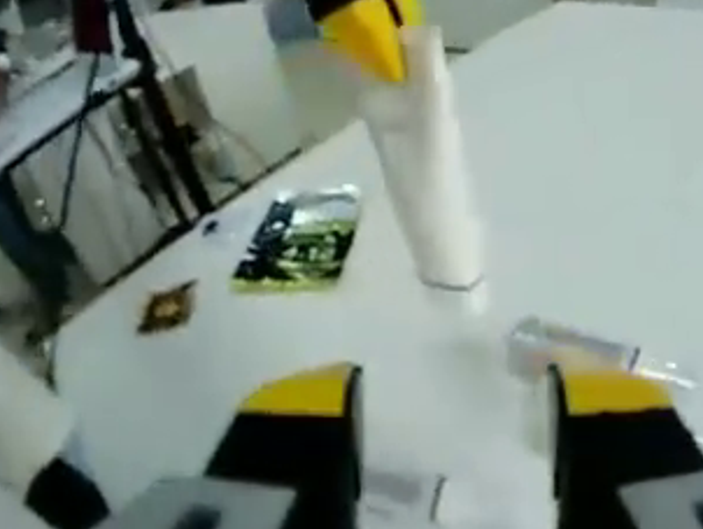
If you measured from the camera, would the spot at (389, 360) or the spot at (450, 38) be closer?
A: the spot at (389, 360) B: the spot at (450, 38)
A
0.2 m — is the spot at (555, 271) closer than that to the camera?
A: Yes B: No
B
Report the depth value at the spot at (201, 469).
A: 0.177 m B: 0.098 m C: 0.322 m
C
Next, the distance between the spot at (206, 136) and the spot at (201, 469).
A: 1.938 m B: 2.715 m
A
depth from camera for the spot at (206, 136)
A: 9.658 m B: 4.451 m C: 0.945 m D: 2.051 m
D
